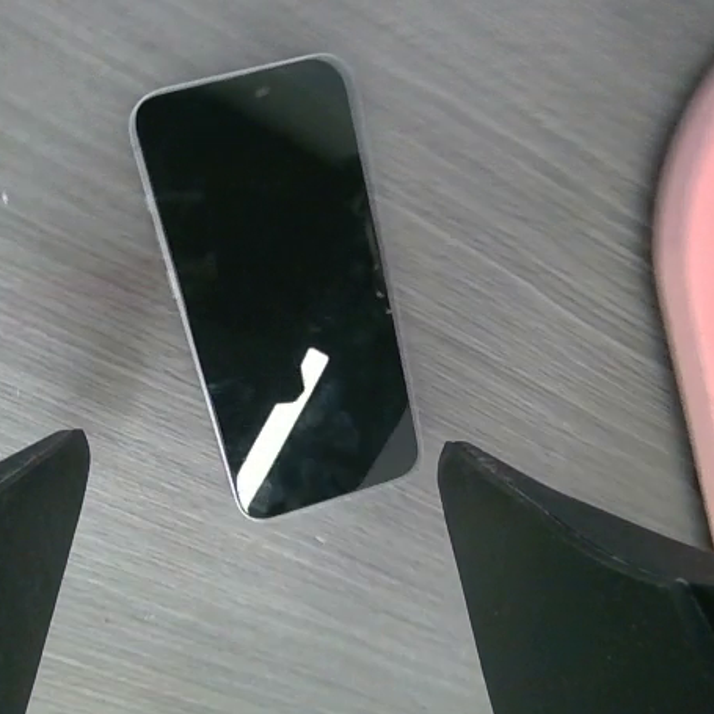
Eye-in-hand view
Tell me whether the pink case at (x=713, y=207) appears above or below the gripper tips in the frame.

above

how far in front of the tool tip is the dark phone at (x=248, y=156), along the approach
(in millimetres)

109 mm

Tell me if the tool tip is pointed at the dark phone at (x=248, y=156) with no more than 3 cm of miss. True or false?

true

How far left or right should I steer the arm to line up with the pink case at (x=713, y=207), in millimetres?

163 mm to the right

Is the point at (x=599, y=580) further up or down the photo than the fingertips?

down

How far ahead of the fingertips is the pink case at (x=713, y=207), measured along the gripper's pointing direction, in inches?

4.2 in

